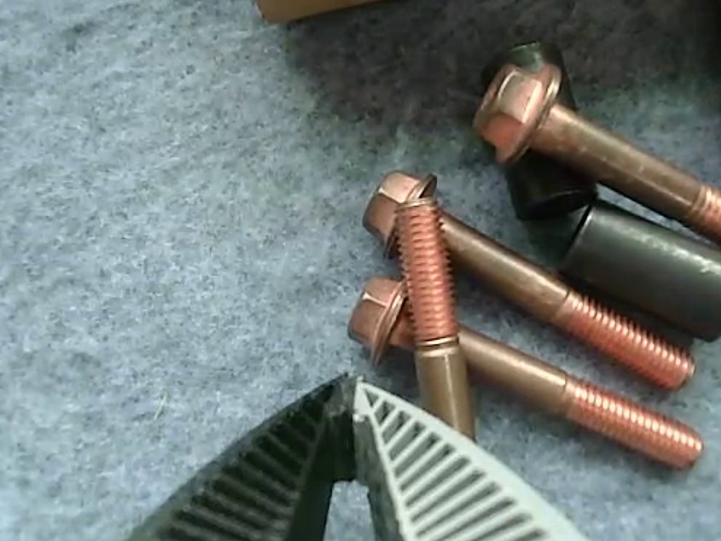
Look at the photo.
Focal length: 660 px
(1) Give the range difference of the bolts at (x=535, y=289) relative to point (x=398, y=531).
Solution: Roughly 45 millimeters
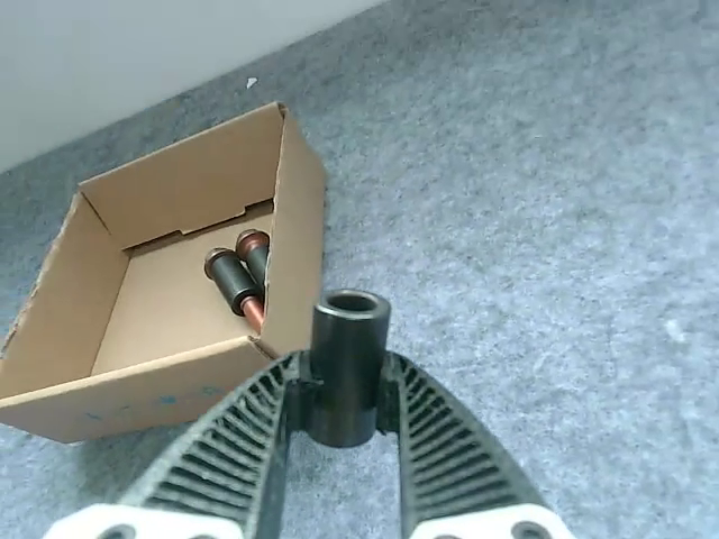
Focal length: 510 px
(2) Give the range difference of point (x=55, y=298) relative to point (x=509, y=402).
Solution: Roughly 92 millimeters
